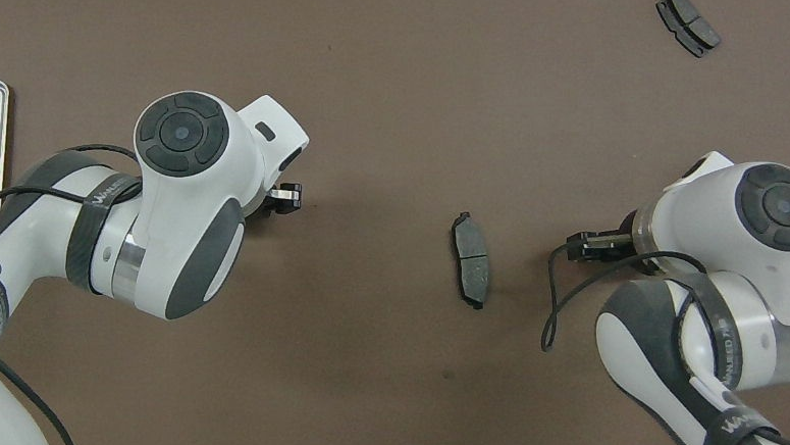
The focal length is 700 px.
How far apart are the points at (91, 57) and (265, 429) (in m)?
0.513
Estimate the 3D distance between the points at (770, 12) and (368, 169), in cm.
56.9
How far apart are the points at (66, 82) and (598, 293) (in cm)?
71.8
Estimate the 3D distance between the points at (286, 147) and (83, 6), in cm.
40.9
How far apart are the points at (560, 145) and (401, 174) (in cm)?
20.6
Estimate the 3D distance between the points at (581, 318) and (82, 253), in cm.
60.5
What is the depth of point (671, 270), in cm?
66.5
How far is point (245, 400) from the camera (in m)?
0.846
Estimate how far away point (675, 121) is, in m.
0.892
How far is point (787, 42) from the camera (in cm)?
90.7
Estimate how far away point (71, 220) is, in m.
0.543
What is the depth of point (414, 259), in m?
0.866
